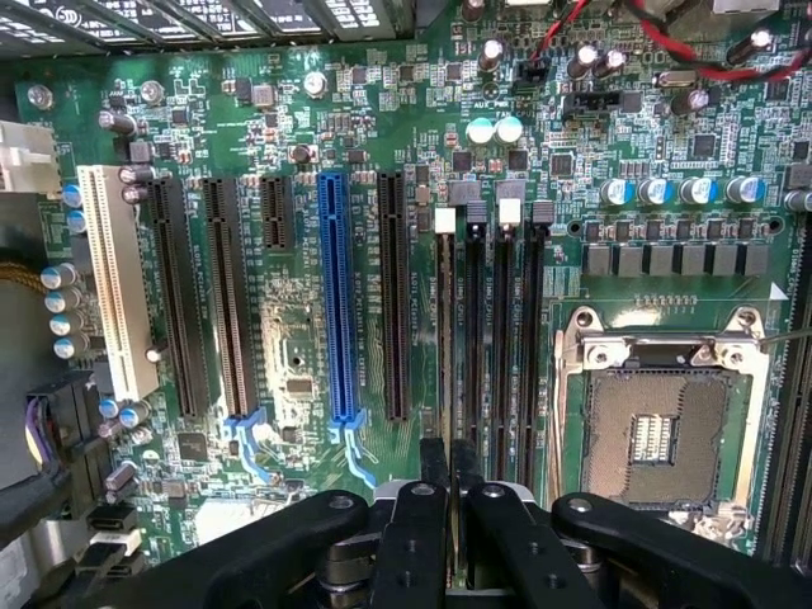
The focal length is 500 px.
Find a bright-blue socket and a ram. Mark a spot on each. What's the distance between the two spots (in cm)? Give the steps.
Bright-blue socket: pixel (333, 291), depth ≈ 17.4 cm
Ram: pixel (444, 343), depth ≈ 18.2 cm
Difference across the image ≈ 4.4 cm
Depth difference = 18.2 − 17.4 = 0.8 cm
Straight-line distance = √(difference across the image² + depth difference²) = √(4.4² + 0.8²) = 4.5 cm
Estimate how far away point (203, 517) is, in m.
0.21
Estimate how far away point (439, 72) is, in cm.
16.3
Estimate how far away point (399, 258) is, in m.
0.17
